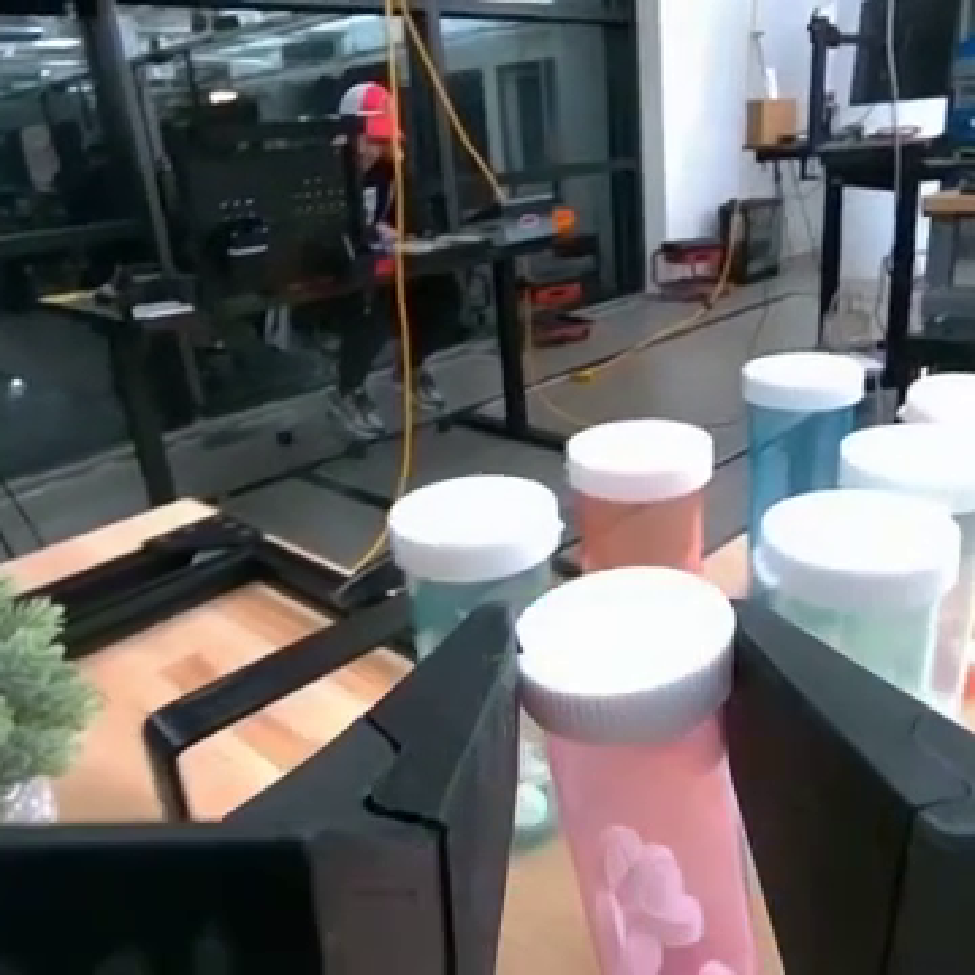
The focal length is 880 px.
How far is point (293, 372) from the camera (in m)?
3.648
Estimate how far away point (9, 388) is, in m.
3.339
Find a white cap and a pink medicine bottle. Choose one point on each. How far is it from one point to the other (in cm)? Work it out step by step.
White cap: at (624, 632), depth ~ 9.9 cm
Pink medicine bottle: at (637, 459), depth ~ 15.8 cm
Difference in the image plane ~ 2.3 cm
Depth difference = 15.8 - 9.9 = 5.9 cm
Total distance = sqrt(difference in the image plane**2 + depth difference**2) = sqrt(2.3**2 + 5.9**2) = 6.3 cm
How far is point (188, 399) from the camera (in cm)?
345.2
